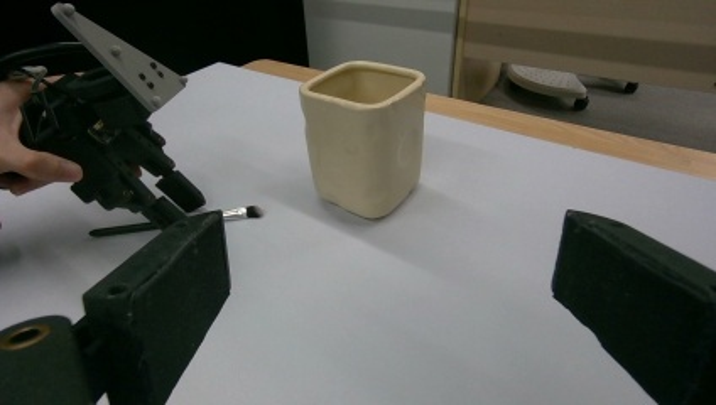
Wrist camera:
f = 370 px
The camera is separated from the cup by 26 cm.
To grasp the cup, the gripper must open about 10 cm.
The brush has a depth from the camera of 34 cm.
